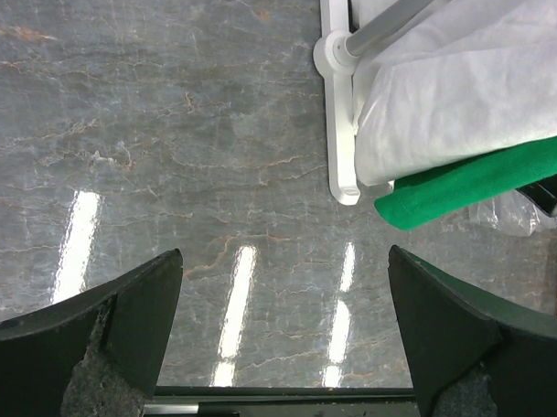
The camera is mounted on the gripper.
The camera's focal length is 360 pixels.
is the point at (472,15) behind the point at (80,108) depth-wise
no
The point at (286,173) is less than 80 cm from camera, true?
yes
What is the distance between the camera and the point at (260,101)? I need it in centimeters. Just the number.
42.9
